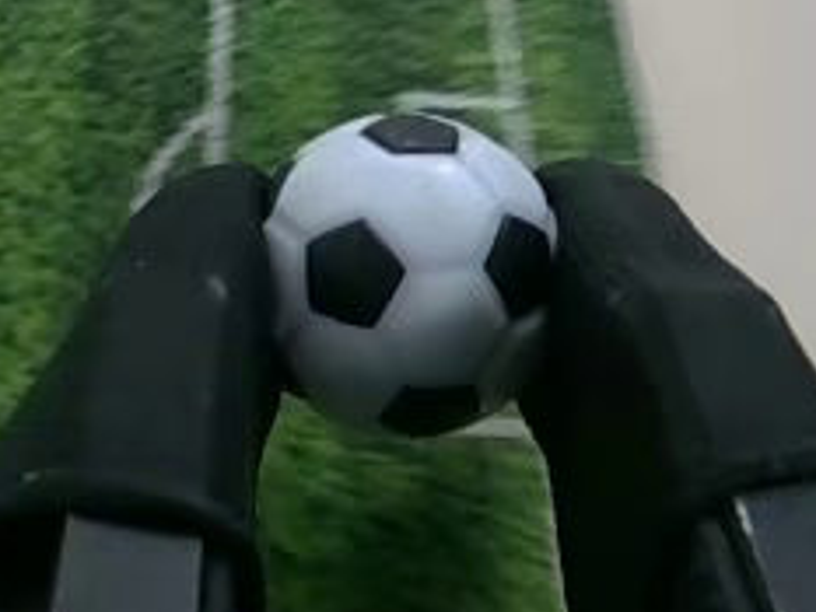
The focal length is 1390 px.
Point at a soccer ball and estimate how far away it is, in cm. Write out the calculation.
Location: (411, 232)
Opposite edges: (382, 428), (427, 116)
Apparent size = √((427 − 382)² + (428 − 116)²) = 315 px
Real size ≈ 2.1 cm
Distance = focal length × real size ÷ apparent size = 1390 × 2.1 ÷ 315 = 9.3 cm
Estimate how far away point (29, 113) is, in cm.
13.7
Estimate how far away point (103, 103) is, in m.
0.138
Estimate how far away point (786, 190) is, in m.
0.134
